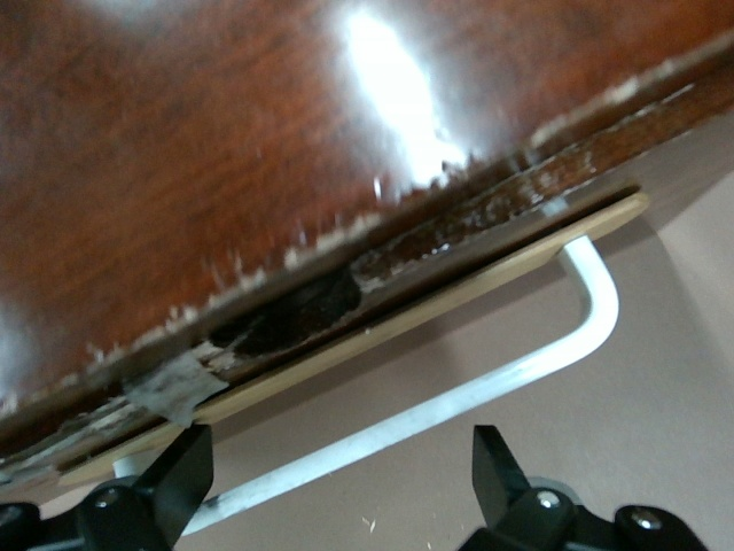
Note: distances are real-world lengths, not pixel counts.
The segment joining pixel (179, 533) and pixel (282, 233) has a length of 96 mm.
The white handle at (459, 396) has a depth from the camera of 126 mm.
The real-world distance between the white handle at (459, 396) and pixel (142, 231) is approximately 91 mm.
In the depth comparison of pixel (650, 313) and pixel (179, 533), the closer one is pixel (179, 533).
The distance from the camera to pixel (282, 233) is 88 mm.
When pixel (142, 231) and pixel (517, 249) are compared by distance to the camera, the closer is pixel (142, 231).
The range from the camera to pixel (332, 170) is 89 mm.
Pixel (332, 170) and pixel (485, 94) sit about 33 mm from each other.
